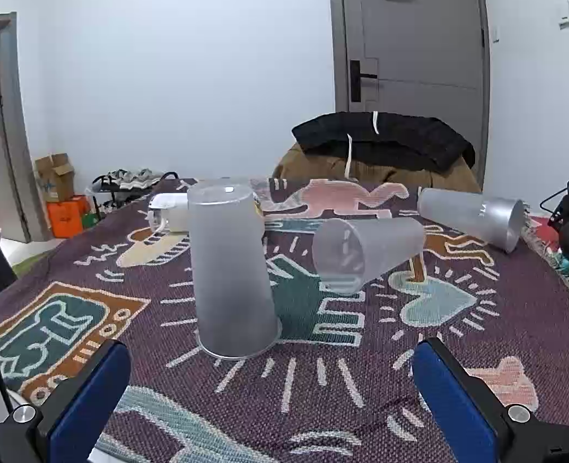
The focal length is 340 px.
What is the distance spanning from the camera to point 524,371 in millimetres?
236

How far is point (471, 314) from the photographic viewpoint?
32.9 cm

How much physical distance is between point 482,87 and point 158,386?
2.022 m

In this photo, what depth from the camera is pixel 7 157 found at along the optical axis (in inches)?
84.98

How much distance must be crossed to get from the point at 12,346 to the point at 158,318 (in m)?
0.197

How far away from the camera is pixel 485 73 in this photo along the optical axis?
149.6 cm

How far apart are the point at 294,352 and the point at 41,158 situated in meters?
2.982

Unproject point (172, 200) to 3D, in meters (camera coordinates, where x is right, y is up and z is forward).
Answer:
(-0.191, 0.055, 0.556)

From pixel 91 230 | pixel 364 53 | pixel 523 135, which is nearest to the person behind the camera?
pixel 91 230

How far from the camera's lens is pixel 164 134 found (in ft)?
6.803

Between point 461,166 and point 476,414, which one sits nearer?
point 476,414

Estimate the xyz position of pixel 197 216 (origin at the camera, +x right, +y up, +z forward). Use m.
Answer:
(-0.069, 0.012, 0.261)

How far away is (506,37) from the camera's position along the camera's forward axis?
1.180 metres

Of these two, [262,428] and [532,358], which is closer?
[262,428]

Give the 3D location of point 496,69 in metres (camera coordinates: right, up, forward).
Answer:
(1.142, 0.874, 1.394)

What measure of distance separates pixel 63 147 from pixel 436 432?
296.3 centimetres

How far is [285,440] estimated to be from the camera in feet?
0.693

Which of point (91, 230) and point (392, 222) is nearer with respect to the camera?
point (392, 222)

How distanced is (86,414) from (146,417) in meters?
0.199

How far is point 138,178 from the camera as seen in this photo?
200.4 centimetres

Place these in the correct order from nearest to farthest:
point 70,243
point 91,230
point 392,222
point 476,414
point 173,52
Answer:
point 476,414, point 392,222, point 70,243, point 91,230, point 173,52

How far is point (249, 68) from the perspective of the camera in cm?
180.3

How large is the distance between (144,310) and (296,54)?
1755 mm
